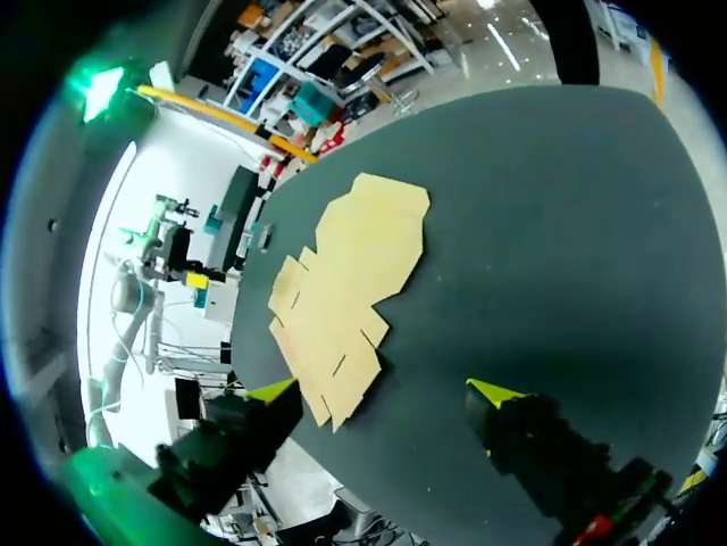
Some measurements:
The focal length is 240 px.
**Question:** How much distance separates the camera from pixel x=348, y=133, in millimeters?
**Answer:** 2107 mm

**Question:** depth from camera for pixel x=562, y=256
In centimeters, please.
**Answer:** 18.4 cm

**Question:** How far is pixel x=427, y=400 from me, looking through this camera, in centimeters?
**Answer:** 24.9 cm

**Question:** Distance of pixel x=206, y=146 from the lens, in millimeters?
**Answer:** 2204 mm

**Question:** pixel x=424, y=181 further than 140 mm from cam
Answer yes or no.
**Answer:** Yes

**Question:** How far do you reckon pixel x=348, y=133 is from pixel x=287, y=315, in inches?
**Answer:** 93.5 in

